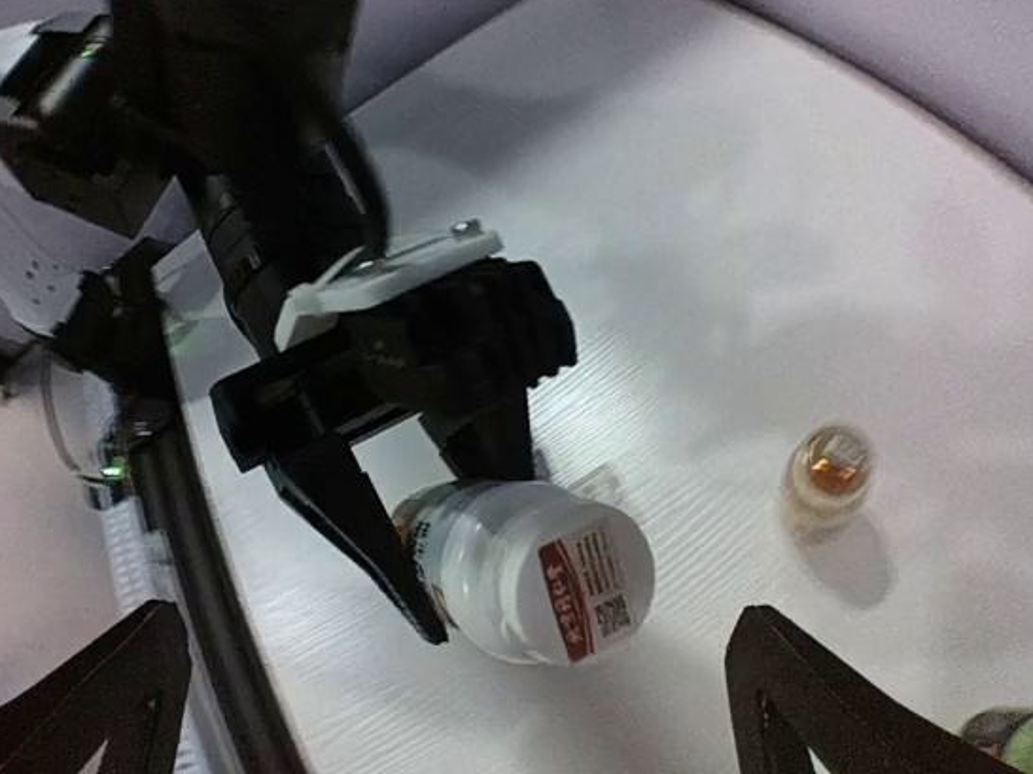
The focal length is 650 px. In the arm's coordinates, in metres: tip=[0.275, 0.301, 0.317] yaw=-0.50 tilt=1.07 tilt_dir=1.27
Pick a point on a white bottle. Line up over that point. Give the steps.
White bottle: pixel (538, 570)
Going straight down, the gripper lands at: (538, 665)
Gap right in the image ≈ 0.003 m
Gap up in the image ≈ 0.021 m
Image right, in the arm's axes = (cos(yaw), sin(yaw)) = (cos(-0.50), sin(-0.50)) = (0.878, -0.479)
Image up, in the arm's axes = (-sin(yaw), cos(yaw)) = (0.479, 0.878)
Move = gap right × image right + gap up × image up = 0.003 × (0.878, -0.479) + 0.021 × (0.479, 0.878) = (0.013, 0.017) m
Goal = tip + move = (0.275, 0.301) + (0.013, 0.017) = (0.288, 0.318) m
Length of the move = √(0.013² + 0.017²) = 0.021 m
Lined up already (within 0.02 m)? 0.021 ≥ 0.02, so no
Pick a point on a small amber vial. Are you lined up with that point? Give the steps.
Small amber vial: pixel (827, 481)
Going straight down, the gripper lands at: (538, 665)
Gap right in the image ≈ 0.107 m
Gap up in the image ≈ 0.078 m
Image right, in the arm's axes = (cos(yaw), sin(yaw)) = (cos(-0.50), sin(-0.50)) = (0.878, -0.479)
Image up, in the arm's axes = (-sin(yaw), cos(yaw)) = (0.479, 0.878)
Move = gap right × image right + gap up × image up = 0.107 × (0.878, -0.479) + 0.078 × (0.479, 0.878) = (0.131, 0.017) m
Goal = tip + move = (0.275, 0.301) + (0.131, 0.017) = (0.406, 0.318) m
Length of the move = √(0.131² + 0.017²) = 0.132 m
Lined up (within 0.02 m)? 0.132 ≥ 0.02, so no
